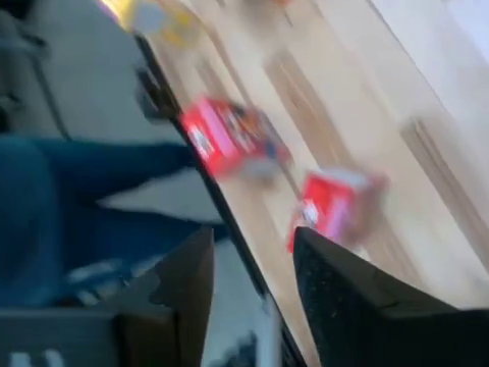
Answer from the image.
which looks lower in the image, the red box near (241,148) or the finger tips The finger tips are lower in the image.
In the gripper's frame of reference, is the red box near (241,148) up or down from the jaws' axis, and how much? Move 2.1 centimetres down.
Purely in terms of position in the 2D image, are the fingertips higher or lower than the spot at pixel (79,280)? In the 2D image, the fingertips appear higher than the spot at pixel (79,280).
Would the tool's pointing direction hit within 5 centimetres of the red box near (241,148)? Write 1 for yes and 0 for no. 1
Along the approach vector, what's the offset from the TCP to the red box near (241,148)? 20.7 centimetres more.
